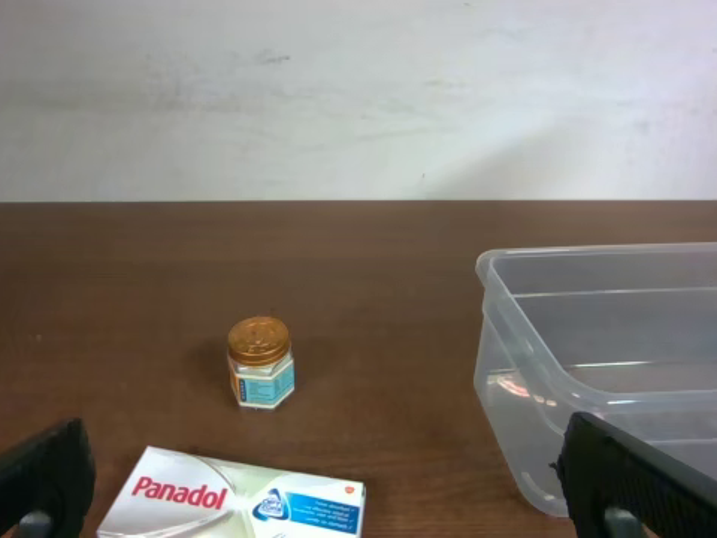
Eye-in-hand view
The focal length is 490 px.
Comparing the surface at column 44, row 423 and the surface at column 348, row 60, the smaller distance from the camera belongs to the surface at column 44, row 423.
The surface at column 684, row 413 lies at a distance from the surface at column 287, row 262 of about 35.0cm.
Measured from the camera, the farther of the surface at column 287, row 262 and the surface at column 124, row 477 is the surface at column 287, row 262.
